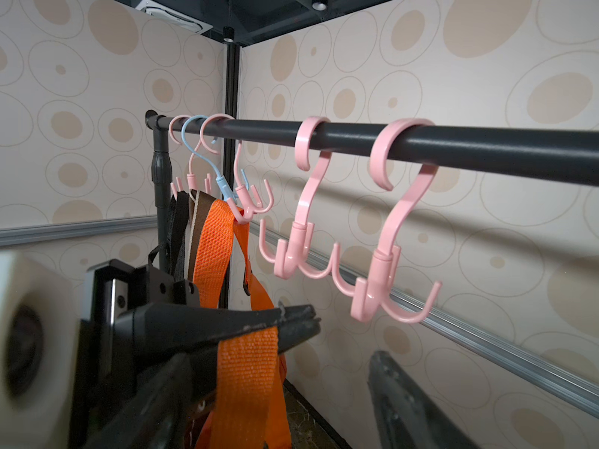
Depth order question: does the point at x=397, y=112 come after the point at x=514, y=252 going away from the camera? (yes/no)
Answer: Yes
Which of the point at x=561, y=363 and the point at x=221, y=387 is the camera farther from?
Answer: The point at x=561, y=363
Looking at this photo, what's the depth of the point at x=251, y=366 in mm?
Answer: 103 mm
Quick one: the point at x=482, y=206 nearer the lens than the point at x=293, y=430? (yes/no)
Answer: Yes
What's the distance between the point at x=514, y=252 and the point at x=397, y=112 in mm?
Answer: 290 mm
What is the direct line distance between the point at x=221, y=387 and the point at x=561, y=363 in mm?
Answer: 517 mm
